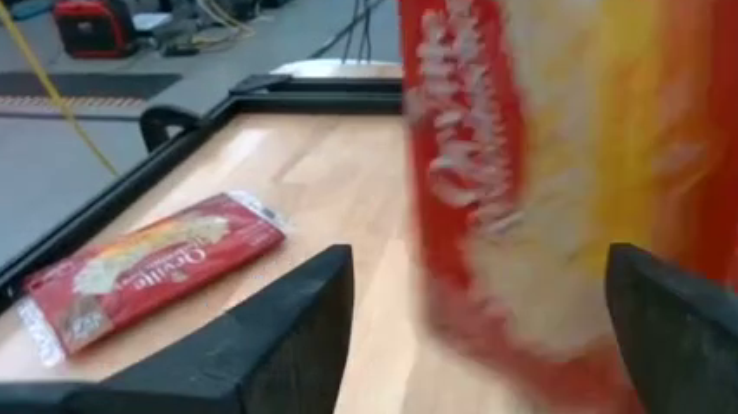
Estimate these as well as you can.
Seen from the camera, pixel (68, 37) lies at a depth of 3906 millimeters.
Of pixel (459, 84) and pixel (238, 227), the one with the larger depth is pixel (238, 227).
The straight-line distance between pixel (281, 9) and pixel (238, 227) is 4492 millimeters.
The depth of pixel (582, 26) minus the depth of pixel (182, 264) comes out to -306 millimeters.
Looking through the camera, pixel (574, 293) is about 136 millimeters away.
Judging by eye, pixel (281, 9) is 4602 millimeters from the camera.
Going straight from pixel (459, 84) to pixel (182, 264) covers 333 millimeters.
